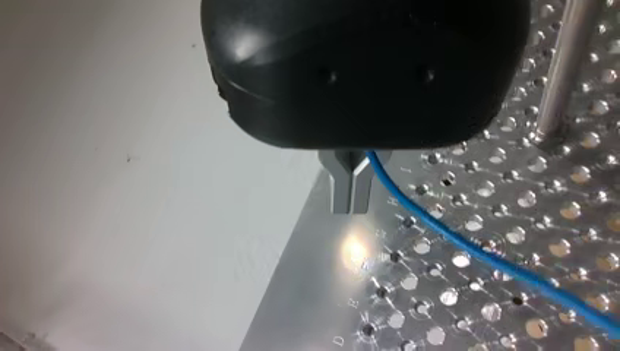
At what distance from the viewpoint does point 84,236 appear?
1.22 m

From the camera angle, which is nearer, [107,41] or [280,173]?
[280,173]

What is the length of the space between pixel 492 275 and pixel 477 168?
0.189 feet

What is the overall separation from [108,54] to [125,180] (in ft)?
1.65

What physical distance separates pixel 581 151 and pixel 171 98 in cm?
124.1

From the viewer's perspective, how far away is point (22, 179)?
4.511 feet

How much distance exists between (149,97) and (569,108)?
1289mm

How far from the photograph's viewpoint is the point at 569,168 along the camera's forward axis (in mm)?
224

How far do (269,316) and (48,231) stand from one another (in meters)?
1.25

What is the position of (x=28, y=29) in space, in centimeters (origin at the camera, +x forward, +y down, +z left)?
(168.1, -60.4, 108.5)

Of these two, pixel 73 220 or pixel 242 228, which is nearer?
pixel 242 228

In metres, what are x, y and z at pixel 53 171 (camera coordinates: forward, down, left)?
(1.344, -0.053, 0.788)

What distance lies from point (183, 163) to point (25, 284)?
1.788ft

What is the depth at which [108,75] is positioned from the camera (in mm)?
1436

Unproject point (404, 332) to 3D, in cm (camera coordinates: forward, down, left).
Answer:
(21.8, 7.0, -4.4)

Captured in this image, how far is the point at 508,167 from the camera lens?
0.768 ft

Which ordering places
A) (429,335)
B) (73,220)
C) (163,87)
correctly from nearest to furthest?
1. (429,335)
2. (73,220)
3. (163,87)

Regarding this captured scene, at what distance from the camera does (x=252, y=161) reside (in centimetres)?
114.1

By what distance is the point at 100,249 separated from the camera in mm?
1181

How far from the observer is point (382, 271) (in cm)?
23.3

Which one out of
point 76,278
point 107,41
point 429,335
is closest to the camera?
point 429,335

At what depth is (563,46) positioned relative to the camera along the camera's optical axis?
0.17 meters

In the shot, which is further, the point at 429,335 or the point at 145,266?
the point at 145,266
